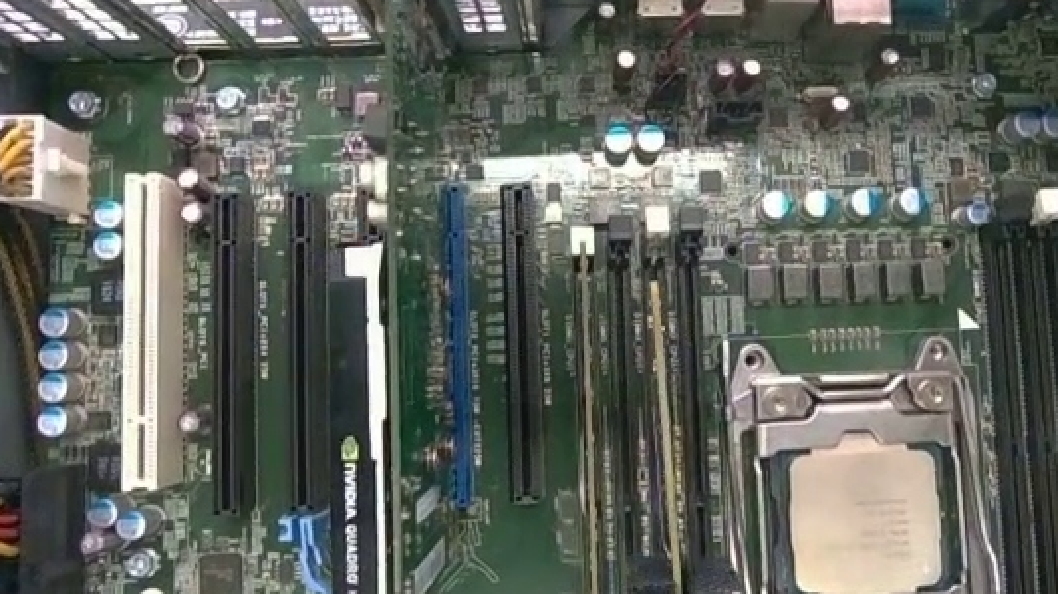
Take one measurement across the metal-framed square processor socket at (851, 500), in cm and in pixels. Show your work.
True size ≈ 7.2 cm
Edges: (738, 504), (984, 496)
Apparent size = √((984 − 738)² + (504 − 496)²) = 246 px
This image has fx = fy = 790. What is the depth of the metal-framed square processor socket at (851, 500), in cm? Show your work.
Distance from the camera = focal length × true size ÷ apparent size = 790 × 7.2 ÷ 246 = 23.1 cm
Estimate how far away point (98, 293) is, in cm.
22.0
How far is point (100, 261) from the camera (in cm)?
22.1
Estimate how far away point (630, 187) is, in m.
0.235
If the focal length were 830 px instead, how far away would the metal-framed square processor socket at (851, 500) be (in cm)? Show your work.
Distance from the camera = focal length × true size ÷ apparent size = 830 × 7.2 ÷ 246 = 24.3 cm
